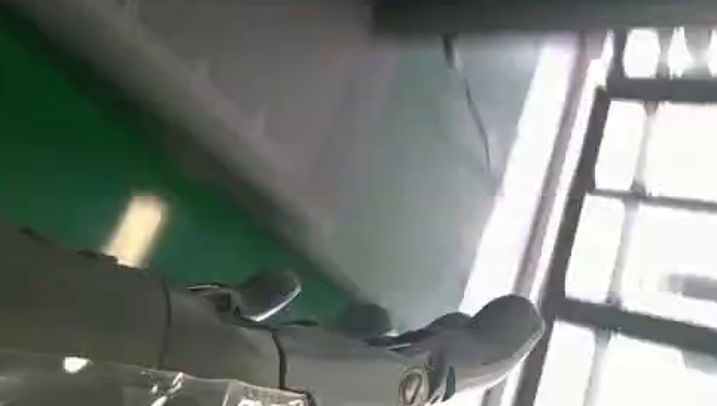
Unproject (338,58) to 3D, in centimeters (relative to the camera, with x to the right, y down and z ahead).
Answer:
(-1.4, -10.0, 44.0)

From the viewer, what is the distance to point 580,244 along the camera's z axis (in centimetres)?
282.8

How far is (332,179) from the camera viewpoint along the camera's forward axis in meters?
0.454

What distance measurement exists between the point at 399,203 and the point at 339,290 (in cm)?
9.9

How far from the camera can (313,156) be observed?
43.0 centimetres

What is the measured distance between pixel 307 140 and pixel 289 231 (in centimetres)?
6.4

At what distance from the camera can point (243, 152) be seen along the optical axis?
14.67 inches

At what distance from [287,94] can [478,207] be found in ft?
1.235

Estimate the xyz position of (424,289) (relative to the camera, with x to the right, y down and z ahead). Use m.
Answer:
(0.066, 0.084, 0.641)

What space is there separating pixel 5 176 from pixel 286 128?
0.516 ft

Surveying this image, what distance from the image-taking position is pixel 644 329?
101.00 inches

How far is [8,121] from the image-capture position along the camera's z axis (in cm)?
31.3

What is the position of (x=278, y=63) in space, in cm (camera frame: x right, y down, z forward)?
(-4.8, -8.6, 39.0)

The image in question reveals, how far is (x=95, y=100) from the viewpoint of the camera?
0.341 metres

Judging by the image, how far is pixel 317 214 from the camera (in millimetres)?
443

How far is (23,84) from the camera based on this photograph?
0.316 m

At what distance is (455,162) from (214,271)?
0.994 ft
